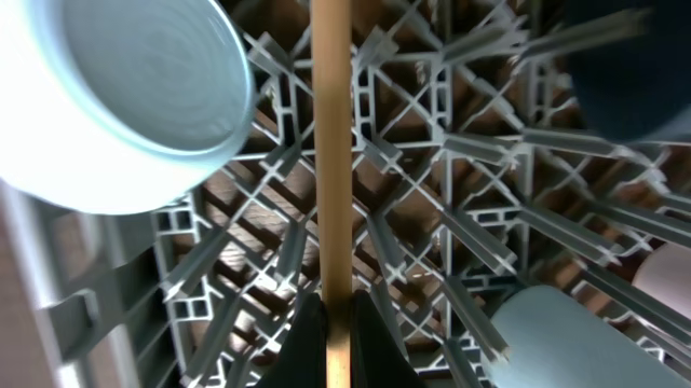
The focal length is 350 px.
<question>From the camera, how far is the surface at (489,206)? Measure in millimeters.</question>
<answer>244 mm.</answer>
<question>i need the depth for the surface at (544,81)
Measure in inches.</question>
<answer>8.9 in from the camera.</answer>
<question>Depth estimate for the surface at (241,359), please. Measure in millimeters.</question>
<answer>264 mm.</answer>
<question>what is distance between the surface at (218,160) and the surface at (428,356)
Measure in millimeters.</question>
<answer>227 mm</answer>
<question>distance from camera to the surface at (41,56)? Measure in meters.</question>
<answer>The depth is 0.106 m.</answer>
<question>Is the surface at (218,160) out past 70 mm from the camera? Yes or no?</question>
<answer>Yes</answer>
